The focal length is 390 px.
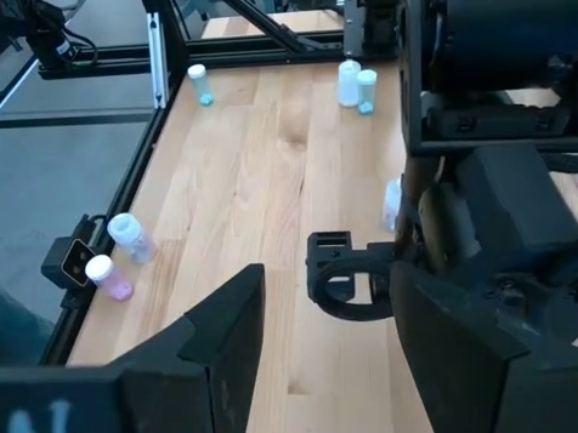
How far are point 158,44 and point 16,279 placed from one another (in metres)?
1.357

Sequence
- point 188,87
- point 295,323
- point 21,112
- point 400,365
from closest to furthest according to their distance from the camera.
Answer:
point 400,365 → point 295,323 → point 188,87 → point 21,112

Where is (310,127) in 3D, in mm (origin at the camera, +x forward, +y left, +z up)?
(586, -32, 133)

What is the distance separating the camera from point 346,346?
383 mm

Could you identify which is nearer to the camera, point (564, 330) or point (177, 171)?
point (564, 330)

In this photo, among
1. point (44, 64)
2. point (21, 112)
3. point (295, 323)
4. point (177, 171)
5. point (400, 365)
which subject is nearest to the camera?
point (400, 365)

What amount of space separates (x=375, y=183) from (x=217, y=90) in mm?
343

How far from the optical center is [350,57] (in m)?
0.654

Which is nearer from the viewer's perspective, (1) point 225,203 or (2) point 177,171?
(1) point 225,203

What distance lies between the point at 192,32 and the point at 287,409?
2.286 ft

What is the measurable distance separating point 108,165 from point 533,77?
199.8 cm

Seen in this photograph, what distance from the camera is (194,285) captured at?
0.449 meters

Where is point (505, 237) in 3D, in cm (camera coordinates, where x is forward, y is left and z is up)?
(12.6, -7.1, -0.7)

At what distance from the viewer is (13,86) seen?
8.191 ft

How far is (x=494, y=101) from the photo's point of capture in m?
0.170

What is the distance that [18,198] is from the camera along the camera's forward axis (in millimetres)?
1846

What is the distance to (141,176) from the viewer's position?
22.67 inches

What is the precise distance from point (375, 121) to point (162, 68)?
37.0 centimetres

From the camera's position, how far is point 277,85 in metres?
0.663

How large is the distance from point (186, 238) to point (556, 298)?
422 mm

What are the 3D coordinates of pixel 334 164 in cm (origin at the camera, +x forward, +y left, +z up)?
(53.4, -6.3, 7.2)

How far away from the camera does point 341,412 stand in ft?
1.142

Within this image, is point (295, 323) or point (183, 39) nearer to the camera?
point (295, 323)
